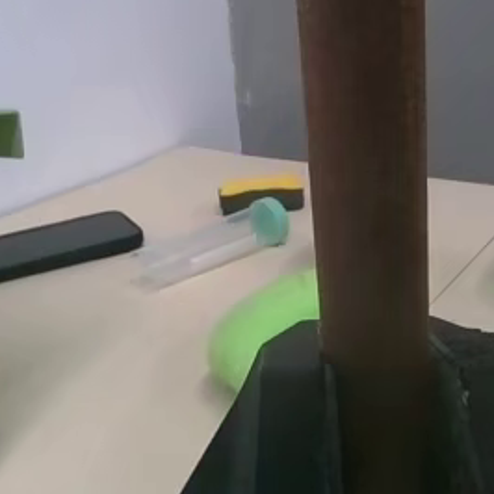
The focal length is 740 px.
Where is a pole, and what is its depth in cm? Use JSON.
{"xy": [355, 108], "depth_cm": 7.0}
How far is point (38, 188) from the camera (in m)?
0.668
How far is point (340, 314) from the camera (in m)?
0.079
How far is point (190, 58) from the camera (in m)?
0.813
